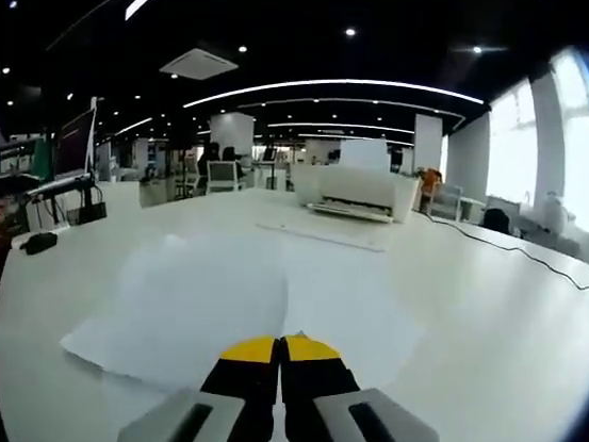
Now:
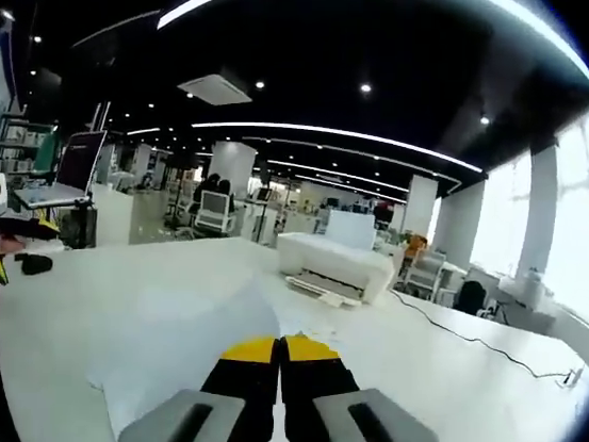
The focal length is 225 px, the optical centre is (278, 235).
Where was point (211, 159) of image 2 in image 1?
[210, 135]
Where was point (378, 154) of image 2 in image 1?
[377, 99]
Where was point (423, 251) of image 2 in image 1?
[439, 185]
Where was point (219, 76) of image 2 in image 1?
[200, 49]
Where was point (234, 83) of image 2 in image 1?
[217, 54]
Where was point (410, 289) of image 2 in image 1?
hidden
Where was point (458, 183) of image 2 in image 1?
[462, 118]
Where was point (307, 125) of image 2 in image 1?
[299, 80]
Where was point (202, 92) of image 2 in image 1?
[186, 69]
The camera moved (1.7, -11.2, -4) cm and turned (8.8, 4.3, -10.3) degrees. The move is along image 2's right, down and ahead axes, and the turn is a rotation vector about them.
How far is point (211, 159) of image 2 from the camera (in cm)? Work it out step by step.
Match in image 1: (210, 135)
Lens distortion: too large to triangulate
Depth by eye ~ 545.0 cm
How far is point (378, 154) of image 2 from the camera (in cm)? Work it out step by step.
Match in image 1: (377, 99)
Lens distortion: too large to triangulate
Depth by eye ~ 470.4 cm
